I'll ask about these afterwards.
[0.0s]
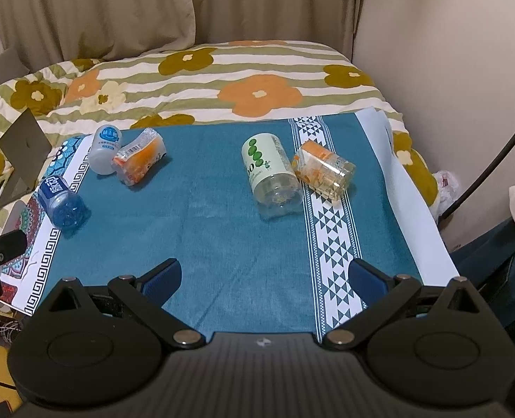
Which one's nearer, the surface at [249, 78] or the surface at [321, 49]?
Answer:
the surface at [249, 78]
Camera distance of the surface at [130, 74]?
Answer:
I'd estimate 39.9in.
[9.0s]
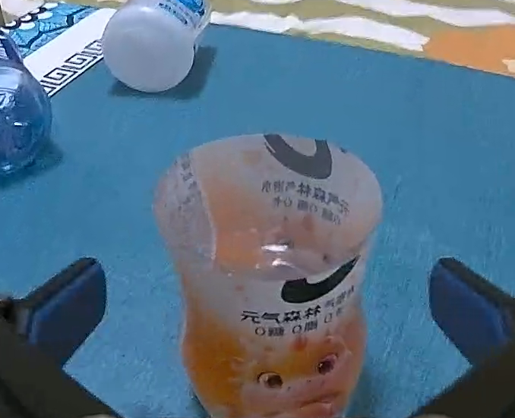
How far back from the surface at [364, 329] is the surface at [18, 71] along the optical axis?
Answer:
Depth difference is 4.3in.
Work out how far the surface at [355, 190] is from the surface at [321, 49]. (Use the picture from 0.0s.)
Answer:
My estimate is 44.0in.
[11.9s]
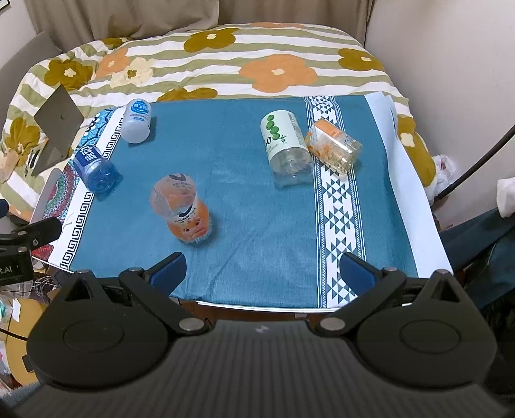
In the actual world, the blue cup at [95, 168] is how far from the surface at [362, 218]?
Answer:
~17.3in
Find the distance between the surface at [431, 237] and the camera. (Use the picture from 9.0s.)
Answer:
Roughly 10.1in from the viewpoint.
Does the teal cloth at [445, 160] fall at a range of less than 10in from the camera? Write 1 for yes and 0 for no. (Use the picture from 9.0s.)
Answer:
0
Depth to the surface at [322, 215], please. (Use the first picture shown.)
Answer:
That's 14.3in.
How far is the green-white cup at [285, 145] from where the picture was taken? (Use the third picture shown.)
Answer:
That's 13.1in.
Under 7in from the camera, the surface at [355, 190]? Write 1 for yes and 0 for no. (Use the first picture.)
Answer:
0
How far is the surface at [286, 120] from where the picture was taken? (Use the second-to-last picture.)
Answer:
I'd estimate 13.2in.
